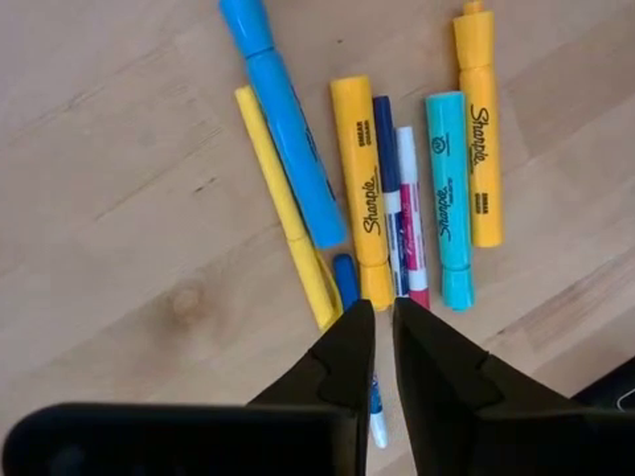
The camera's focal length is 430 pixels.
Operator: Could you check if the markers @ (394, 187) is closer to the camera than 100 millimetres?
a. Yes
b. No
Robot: b
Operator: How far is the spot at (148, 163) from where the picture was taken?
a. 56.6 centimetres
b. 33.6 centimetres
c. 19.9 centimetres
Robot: c
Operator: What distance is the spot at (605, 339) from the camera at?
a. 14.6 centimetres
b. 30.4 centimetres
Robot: b
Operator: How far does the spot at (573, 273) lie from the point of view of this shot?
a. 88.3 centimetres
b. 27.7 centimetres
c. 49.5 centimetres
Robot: b
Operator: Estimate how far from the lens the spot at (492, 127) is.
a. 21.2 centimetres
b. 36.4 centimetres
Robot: a
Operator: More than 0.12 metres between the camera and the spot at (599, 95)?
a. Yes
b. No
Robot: a
